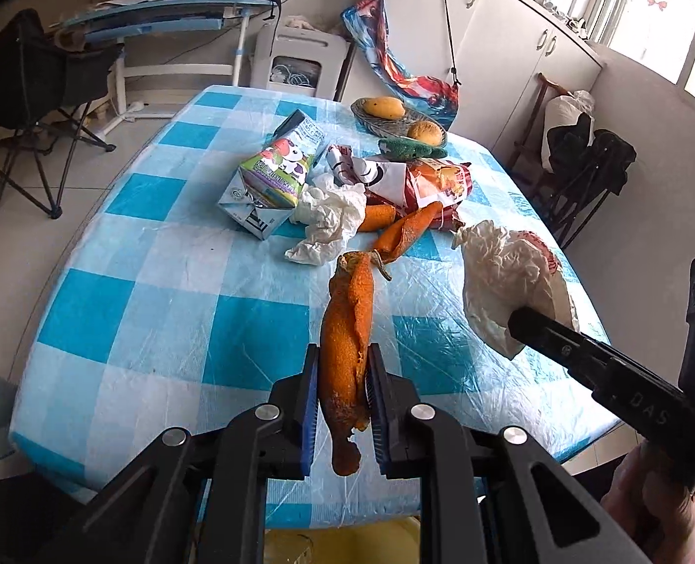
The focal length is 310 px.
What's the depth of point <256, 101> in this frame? About 0.353 m
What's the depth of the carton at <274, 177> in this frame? About 0.172 m
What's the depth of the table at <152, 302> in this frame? About 0.149 m
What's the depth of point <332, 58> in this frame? About 0.951 m
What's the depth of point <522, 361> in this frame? About 0.197 m
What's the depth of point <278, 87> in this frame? About 1.033 m
